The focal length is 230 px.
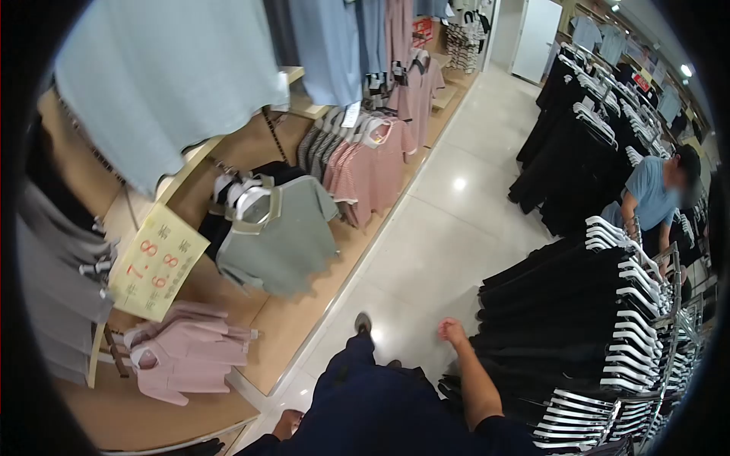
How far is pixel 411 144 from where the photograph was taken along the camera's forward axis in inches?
53.53

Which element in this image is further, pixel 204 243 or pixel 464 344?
pixel 464 344

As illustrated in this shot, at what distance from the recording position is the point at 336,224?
164.5 centimetres

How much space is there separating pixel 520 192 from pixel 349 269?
1639 mm

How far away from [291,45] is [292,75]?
0.177 m

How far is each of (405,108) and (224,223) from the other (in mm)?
1075

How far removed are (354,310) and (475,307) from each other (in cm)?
86.0

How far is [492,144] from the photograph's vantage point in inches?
84.78

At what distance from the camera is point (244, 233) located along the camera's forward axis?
64.7 cm

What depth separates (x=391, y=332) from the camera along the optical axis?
1.458 m

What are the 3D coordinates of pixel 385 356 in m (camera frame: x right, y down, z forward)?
(0.092, 0.904, 1.382)

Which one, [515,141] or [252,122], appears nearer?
[252,122]

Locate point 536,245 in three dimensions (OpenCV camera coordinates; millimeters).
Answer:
(1409, 197, 1615)

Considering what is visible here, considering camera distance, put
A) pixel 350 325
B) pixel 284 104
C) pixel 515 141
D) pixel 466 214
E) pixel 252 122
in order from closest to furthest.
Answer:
pixel 284 104 < pixel 252 122 < pixel 350 325 < pixel 466 214 < pixel 515 141

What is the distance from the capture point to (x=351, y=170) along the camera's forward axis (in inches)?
40.91

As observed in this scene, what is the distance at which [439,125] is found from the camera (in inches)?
90.32

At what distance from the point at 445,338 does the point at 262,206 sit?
0.723 meters

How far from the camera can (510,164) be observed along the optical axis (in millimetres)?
2024

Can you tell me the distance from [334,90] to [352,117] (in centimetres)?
10.9

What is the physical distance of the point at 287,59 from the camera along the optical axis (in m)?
0.613

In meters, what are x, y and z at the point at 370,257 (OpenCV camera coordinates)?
(-0.007, 0.255, 1.679)

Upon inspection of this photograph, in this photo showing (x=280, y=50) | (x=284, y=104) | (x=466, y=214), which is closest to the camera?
(x=284, y=104)

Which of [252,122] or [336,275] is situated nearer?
[252,122]
